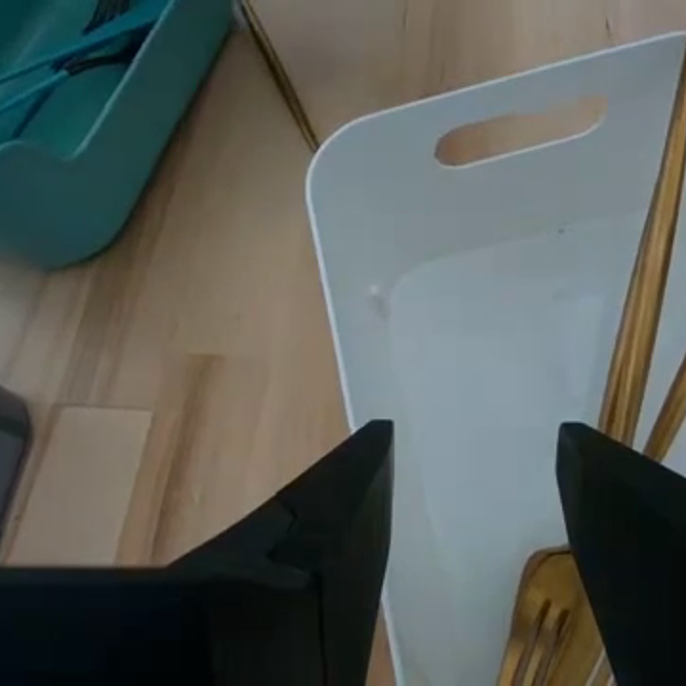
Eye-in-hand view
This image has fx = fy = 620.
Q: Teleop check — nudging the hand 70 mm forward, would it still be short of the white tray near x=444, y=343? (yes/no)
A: yes
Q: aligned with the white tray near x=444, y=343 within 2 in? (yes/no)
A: yes
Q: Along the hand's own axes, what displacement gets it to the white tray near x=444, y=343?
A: left by 4 mm / down by 25 mm / forward by 131 mm
